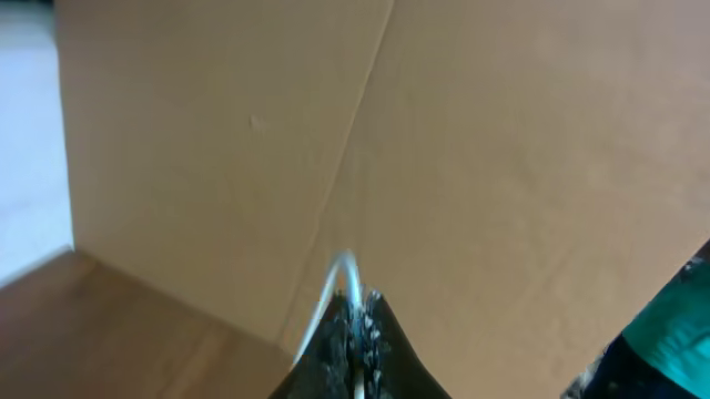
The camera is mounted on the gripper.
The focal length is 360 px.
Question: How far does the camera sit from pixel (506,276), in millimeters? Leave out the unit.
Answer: 449

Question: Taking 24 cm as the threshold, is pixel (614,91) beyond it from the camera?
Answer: Yes.

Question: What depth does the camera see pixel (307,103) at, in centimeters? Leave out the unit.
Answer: 42

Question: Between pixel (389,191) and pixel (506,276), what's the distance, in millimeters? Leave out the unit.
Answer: 182

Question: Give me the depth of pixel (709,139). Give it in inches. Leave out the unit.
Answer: 13

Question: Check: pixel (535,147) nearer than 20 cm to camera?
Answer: No.

